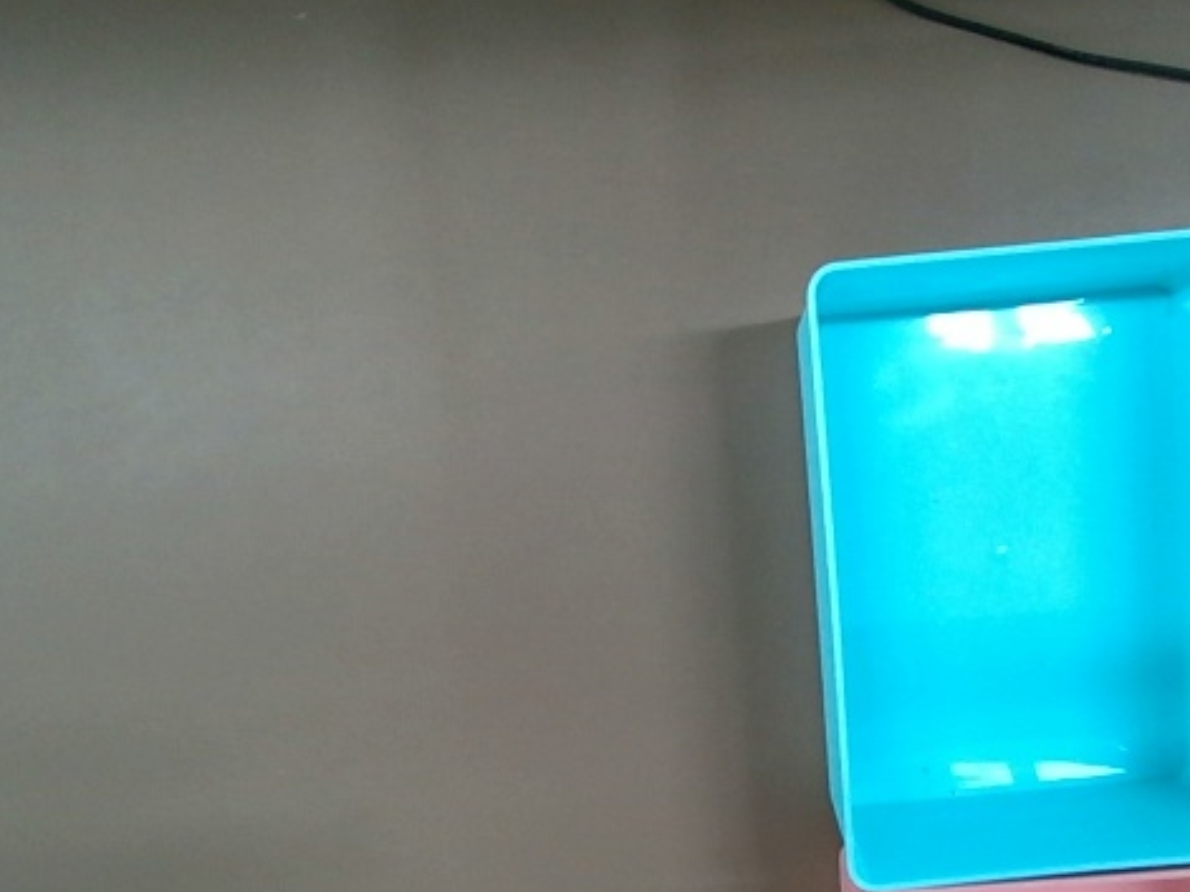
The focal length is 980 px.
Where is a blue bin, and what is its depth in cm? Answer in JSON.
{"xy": [1054, 430], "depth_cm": 58.2}
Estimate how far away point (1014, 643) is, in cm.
59.6
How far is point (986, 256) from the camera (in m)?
0.48
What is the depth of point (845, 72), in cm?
56.1
